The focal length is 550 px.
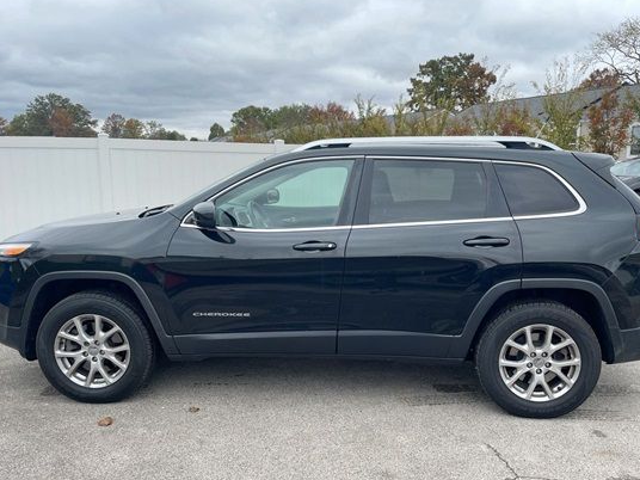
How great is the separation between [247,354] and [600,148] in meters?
21.3

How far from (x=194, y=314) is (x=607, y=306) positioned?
267 cm

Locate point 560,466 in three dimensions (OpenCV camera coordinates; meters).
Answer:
(1.34, 1.26, 2.97)

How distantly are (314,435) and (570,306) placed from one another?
6.17 feet

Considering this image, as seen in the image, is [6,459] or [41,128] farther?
[41,128]

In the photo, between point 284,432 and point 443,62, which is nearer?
point 284,432

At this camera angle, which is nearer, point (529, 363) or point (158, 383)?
point (529, 363)

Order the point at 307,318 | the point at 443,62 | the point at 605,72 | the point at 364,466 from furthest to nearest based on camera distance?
the point at 443,62
the point at 605,72
the point at 307,318
the point at 364,466

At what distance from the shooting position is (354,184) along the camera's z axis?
368cm

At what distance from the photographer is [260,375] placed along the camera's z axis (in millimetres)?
4311

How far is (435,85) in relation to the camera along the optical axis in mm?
57174

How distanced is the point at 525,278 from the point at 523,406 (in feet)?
2.76

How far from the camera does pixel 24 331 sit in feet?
12.5

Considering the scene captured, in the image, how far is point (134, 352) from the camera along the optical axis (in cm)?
373

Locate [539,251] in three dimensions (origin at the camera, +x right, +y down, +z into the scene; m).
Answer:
(1.38, 0.07, 3.39)

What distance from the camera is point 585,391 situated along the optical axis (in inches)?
136

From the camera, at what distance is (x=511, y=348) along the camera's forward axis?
3.52 metres

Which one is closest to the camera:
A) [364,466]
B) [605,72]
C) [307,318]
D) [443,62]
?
[364,466]

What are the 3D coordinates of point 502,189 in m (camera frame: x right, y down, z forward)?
(1.20, -0.33, 3.56)

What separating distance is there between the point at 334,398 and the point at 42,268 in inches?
85.7

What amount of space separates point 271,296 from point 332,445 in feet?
3.31

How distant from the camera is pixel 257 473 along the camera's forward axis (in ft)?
9.72

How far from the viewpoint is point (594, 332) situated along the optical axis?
350 centimetres
